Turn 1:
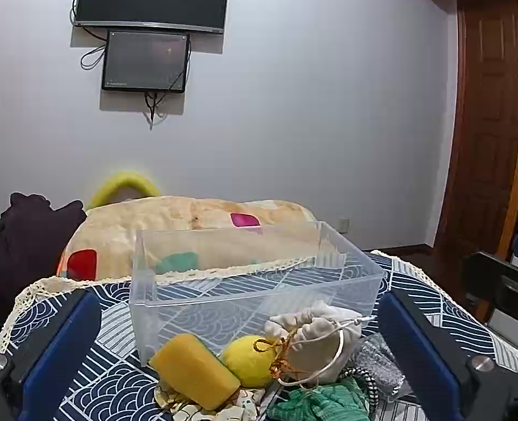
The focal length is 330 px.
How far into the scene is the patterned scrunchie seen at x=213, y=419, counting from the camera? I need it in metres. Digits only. 0.21
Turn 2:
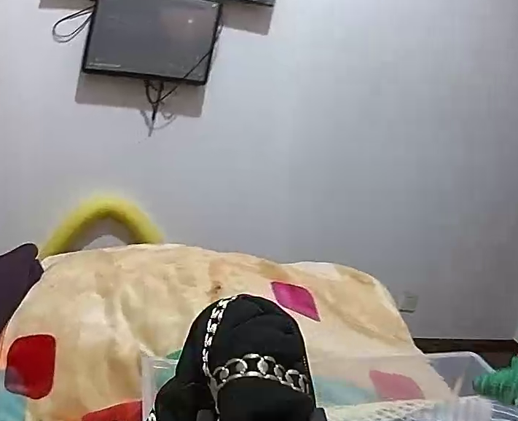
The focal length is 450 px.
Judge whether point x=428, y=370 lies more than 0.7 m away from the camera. No
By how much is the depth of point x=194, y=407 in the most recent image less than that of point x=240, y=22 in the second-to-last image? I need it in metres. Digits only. 1.41
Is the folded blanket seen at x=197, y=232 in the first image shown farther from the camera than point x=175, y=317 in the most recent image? No
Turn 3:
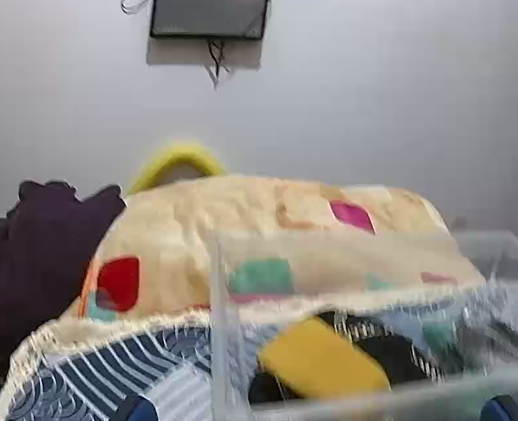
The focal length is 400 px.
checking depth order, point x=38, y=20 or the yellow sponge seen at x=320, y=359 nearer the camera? yellow sponge seen at x=320, y=359
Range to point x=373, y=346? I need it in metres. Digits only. 0.22
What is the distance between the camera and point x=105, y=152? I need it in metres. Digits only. 1.46
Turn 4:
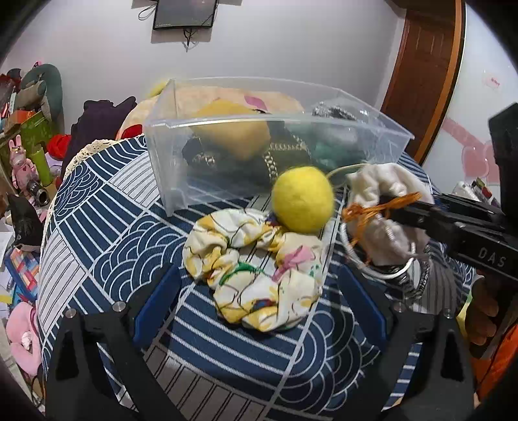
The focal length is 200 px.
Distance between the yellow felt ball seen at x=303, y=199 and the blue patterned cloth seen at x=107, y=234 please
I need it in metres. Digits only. 0.15
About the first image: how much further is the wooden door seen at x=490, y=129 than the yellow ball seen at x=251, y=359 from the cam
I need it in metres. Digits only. 1.54
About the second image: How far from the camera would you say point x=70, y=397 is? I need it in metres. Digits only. 0.49
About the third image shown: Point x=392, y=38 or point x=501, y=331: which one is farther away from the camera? point x=392, y=38
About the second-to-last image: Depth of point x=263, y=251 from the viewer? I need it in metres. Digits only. 0.29
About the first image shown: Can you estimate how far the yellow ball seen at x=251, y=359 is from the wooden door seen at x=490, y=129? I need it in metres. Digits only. 2.29
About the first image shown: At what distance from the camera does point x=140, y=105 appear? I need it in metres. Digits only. 1.48
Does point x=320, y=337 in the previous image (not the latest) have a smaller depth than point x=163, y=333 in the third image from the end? Yes
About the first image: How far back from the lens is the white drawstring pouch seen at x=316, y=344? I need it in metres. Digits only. 0.24
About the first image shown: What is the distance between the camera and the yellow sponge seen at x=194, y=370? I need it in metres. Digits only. 0.23
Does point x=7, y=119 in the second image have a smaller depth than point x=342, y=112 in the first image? Yes
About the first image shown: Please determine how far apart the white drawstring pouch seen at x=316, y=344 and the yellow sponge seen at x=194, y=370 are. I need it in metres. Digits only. 0.10
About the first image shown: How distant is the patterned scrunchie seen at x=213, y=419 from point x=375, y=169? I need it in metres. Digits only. 2.04
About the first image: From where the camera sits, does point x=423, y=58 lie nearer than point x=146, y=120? No
